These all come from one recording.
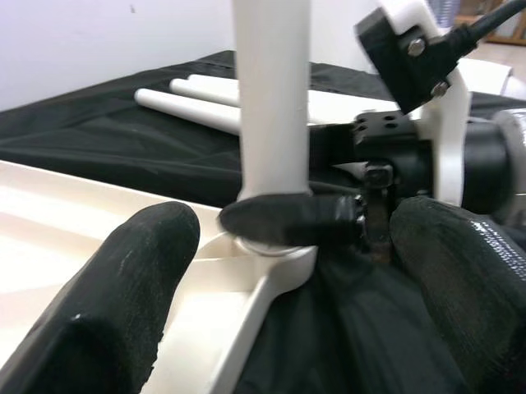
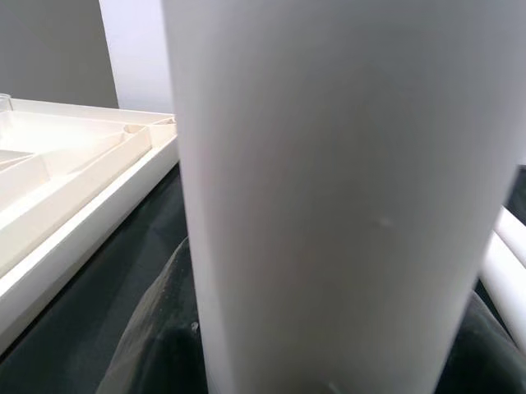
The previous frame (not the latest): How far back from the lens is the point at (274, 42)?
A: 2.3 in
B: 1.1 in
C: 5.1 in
C

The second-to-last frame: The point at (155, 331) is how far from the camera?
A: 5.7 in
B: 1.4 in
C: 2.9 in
C

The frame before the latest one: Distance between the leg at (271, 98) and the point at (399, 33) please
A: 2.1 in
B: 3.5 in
A

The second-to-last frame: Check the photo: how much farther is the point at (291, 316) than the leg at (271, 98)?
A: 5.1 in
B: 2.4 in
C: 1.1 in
B

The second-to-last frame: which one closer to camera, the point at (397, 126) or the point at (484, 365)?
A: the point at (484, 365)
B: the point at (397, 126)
A

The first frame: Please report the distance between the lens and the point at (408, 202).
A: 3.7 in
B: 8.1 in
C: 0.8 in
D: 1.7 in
A

